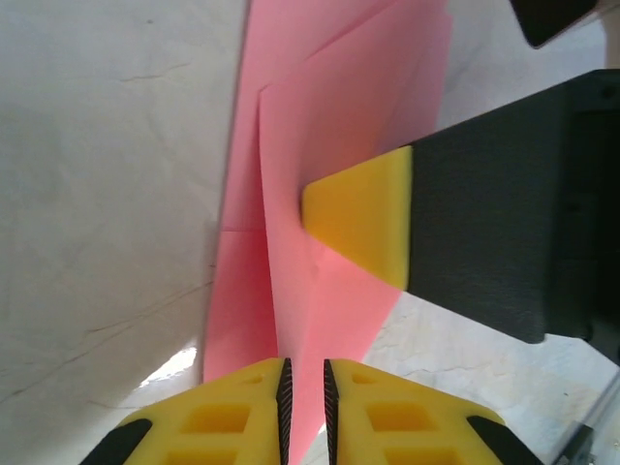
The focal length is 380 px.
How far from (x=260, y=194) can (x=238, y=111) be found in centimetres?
2.3

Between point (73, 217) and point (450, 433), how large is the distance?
0.271 feet

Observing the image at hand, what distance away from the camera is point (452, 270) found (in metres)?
0.09

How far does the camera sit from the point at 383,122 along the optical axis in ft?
0.46

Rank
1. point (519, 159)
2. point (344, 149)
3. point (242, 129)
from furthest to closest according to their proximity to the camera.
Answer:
point (344, 149), point (242, 129), point (519, 159)

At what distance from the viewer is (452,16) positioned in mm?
156

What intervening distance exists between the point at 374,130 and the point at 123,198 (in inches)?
3.45

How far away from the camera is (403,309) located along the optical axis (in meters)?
0.17

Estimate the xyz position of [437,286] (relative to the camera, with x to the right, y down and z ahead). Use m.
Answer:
(0.031, 0.012, 0.090)

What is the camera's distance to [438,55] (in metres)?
0.15

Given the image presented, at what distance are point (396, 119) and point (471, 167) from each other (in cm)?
6.6

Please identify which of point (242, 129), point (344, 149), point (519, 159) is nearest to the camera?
point (519, 159)

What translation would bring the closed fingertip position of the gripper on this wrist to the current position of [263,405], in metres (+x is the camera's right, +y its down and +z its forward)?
(-0.008, -0.005, -0.026)

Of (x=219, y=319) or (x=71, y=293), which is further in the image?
(x=219, y=319)

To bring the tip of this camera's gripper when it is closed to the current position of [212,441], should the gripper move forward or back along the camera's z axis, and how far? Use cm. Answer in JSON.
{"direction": "back", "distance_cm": 3.6}

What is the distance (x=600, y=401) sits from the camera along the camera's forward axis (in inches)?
18.74

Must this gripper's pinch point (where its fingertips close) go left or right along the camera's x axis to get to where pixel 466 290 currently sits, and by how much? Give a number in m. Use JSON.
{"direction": "right", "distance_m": 0.037}

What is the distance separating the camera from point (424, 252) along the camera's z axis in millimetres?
89

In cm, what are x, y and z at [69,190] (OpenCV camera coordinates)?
(-4.9, -0.9, 7.9)

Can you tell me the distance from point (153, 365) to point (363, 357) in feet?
0.28

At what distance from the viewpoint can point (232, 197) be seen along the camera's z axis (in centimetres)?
10.4

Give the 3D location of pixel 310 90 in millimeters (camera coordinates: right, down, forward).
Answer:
(2, -44, 115)

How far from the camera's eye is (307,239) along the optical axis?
124 millimetres

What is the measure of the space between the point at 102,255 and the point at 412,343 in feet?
0.45

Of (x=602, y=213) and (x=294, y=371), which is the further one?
(x=294, y=371)

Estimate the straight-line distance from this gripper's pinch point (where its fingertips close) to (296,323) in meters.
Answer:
0.04

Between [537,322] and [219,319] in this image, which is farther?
[219,319]
